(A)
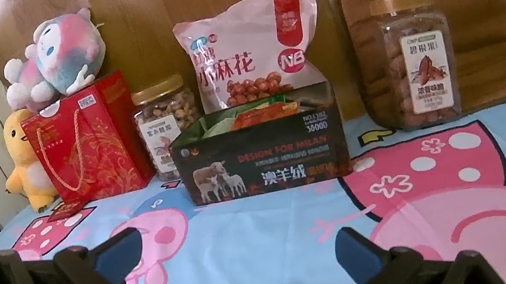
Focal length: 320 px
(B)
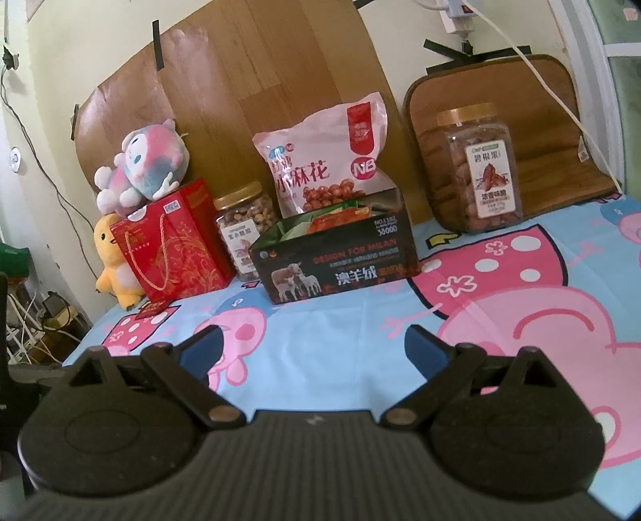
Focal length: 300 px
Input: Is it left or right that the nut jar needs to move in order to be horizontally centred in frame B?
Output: left
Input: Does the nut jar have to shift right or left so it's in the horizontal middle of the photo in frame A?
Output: left
